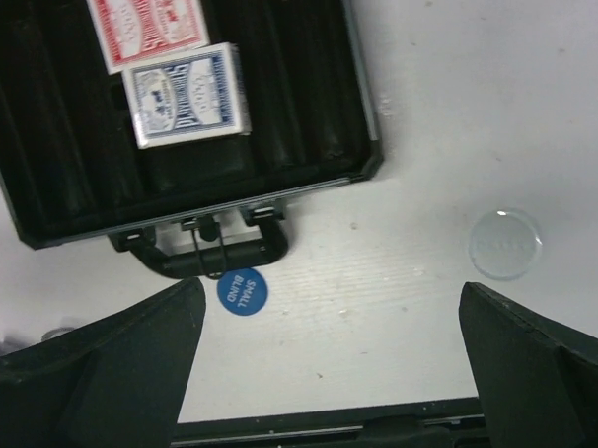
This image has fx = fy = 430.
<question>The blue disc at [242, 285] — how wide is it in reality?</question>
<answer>approx. 4.8 centimeters</answer>
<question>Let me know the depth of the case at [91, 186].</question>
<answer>approx. 38.2 centimeters</answer>
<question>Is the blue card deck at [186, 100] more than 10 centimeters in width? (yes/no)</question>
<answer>no</answer>
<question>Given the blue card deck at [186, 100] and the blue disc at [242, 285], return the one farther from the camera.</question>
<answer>the blue disc</answer>
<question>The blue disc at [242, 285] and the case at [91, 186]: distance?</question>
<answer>approx. 16.1 centimeters</answer>
